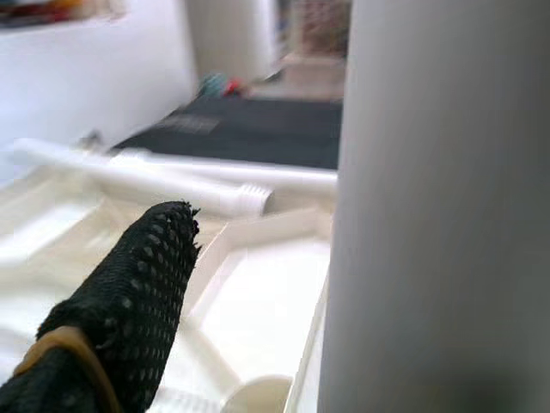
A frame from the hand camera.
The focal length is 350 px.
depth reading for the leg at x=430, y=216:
5.8 centimetres
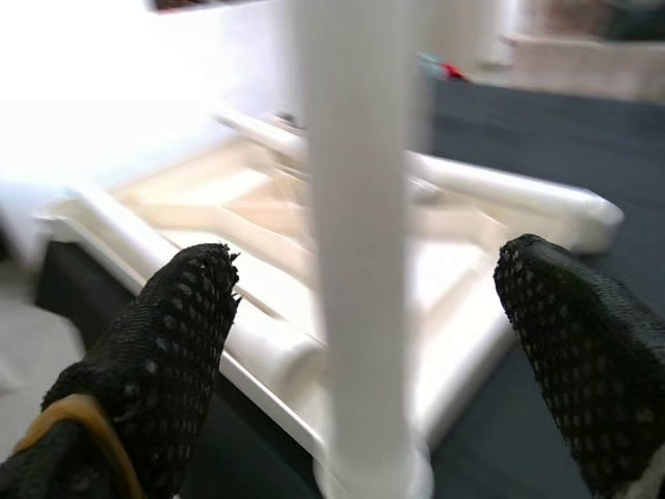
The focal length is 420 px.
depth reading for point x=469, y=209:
42.1 centimetres
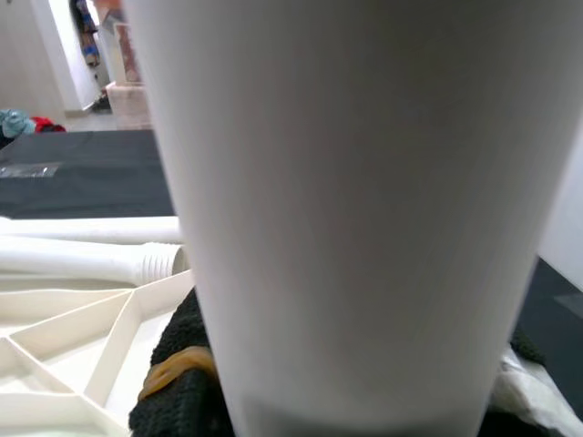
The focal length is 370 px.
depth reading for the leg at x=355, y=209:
4.2 centimetres
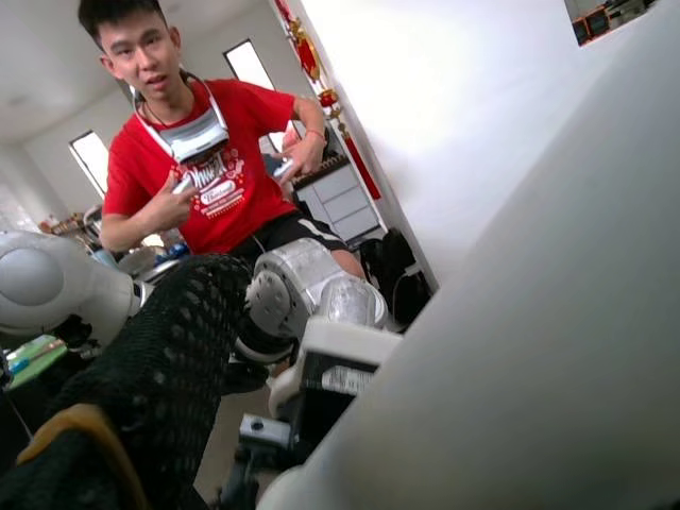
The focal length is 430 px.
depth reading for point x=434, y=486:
8.0 centimetres
